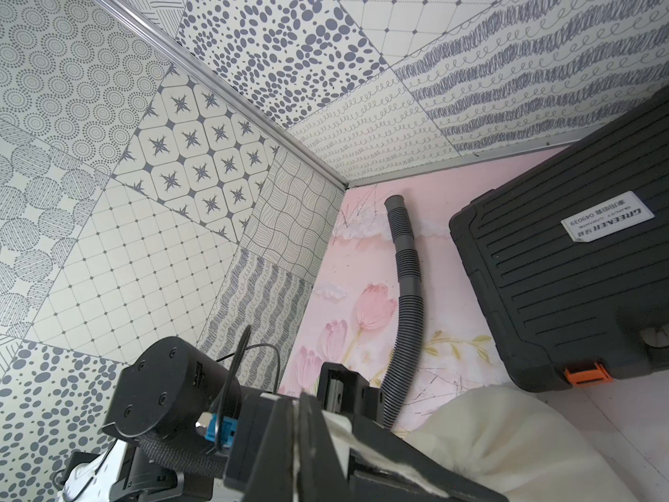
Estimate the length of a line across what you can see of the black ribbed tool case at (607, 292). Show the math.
Actual span ~ 28.8 cm
Opposite edges: (576, 143), (626, 377)
Span in pixels = sqrt((626 - 576)**2 + (377 - 143)**2) = 239 px
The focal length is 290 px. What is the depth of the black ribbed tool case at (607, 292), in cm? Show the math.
Depth = focal length * actual span / span in pixels = 290 * 28.8 / 239 = 34.9 cm
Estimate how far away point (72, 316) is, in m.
0.618
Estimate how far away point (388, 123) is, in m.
0.659
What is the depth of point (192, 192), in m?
0.745
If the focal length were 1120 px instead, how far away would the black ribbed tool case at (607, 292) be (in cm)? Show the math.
Depth = focal length * actual span / span in pixels = 1120 * 28.8 / 239 = 135.0 cm
